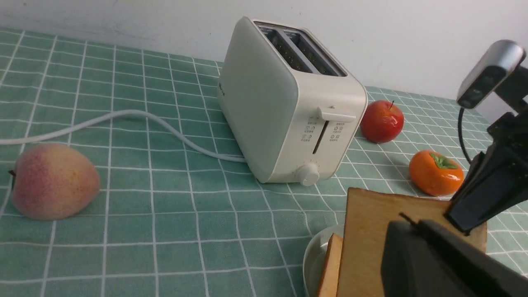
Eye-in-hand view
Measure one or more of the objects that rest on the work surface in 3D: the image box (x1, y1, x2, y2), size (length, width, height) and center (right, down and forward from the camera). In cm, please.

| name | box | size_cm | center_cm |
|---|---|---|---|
| pink peach | [12, 144, 100, 220] | [7.1, 4.6, 7.1] | [-20.1, 4.1, 36.6] |

